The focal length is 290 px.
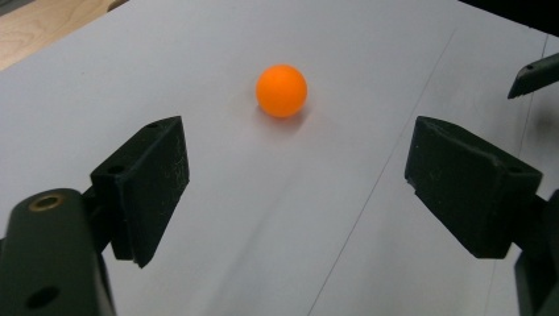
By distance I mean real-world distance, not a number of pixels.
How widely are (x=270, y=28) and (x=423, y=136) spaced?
0.799 ft

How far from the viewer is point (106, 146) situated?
0.206 meters

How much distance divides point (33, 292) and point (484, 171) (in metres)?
0.097

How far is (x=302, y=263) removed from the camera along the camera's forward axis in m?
0.179

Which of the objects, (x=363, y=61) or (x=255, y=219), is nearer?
(x=255, y=219)

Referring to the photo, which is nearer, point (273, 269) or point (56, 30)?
point (273, 269)

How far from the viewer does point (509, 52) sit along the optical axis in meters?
0.317

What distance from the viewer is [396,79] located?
275 millimetres

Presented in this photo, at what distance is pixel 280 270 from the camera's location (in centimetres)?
17.6

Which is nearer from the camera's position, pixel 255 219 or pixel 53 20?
pixel 255 219

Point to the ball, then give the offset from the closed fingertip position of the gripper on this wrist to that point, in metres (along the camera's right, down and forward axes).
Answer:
(281, 91), offset (-0.003, -0.044, 0.099)

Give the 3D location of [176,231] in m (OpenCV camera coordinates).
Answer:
(-0.065, 0.046, 0.181)

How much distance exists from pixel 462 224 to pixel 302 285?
0.115 metres

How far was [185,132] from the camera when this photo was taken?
0.219 m

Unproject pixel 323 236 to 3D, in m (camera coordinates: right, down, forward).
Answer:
(0.029, 0.052, 0.189)

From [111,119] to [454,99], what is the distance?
0.986ft

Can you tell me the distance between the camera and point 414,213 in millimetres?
205

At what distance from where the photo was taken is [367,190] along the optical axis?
21.1 centimetres
